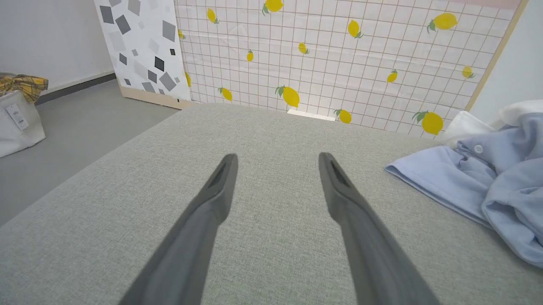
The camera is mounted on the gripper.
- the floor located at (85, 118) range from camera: 112 cm
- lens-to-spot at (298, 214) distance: 23 cm
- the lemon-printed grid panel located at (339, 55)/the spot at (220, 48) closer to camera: the lemon-printed grid panel located at (339, 55)
